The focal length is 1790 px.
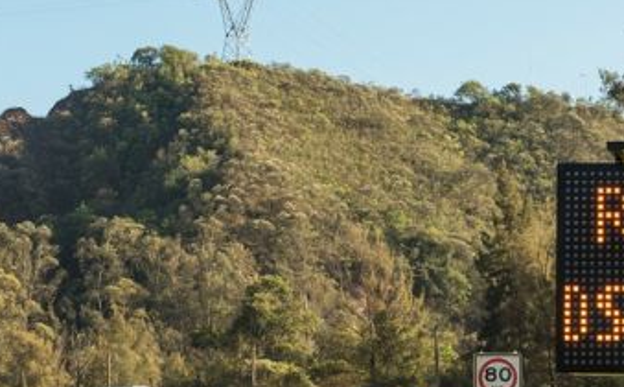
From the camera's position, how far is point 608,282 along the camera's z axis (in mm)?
13699

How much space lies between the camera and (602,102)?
5810 cm

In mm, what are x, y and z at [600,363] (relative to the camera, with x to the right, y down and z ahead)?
(2203, 1297, 13538)

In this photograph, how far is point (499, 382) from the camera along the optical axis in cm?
3504

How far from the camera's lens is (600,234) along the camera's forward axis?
1380 centimetres

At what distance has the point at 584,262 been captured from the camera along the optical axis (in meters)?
13.8

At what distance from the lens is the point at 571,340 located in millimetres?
13635

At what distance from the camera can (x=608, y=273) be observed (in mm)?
13718

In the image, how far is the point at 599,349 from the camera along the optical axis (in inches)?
535

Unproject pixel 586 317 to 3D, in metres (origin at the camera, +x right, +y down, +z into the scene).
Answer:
(2.11, 0.95, 13.66)

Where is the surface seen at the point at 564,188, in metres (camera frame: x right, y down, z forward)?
(1.96, -0.04, 13.89)

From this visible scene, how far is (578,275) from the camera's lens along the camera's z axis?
541 inches
